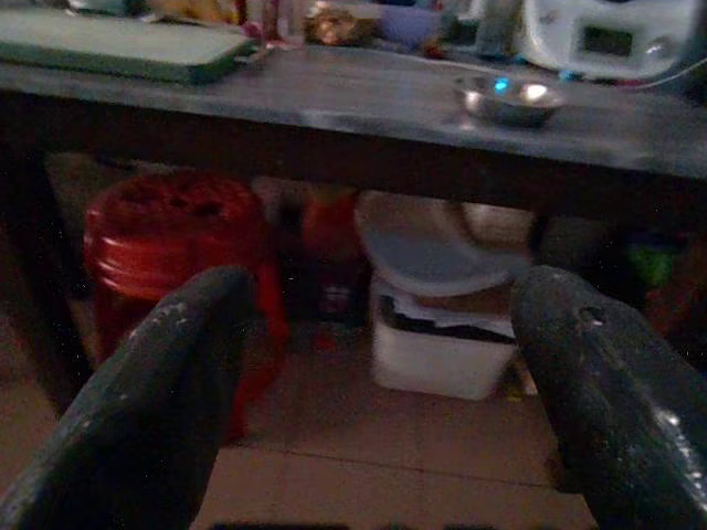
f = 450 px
distance the red plastic stool at pixel (x=167, y=242) to the white lidded storage box at pixel (x=438, y=331)	55.9 cm
the red plastic stool at pixel (x=167, y=242) observed depth	68.8 cm
point (x=447, y=303) observed depth	93.8 cm
distance camera to the white lidded storage box at pixel (x=438, y=331)	95.0 cm
point (x=135, y=232) distance from viewpoint	69.5 cm
measured depth of point (x=634, y=264)	96.5 cm
